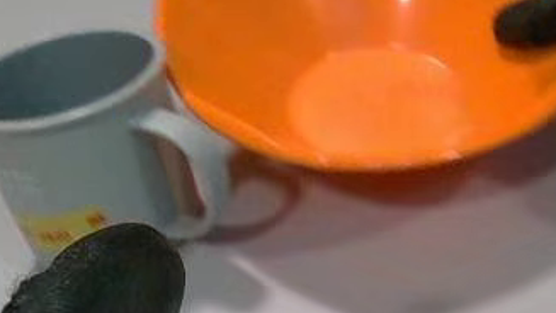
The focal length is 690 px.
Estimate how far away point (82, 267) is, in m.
0.079
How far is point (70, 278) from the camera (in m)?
0.077
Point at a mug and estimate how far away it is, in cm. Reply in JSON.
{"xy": [67, 118], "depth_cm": 24.5}
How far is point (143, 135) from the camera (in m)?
0.266
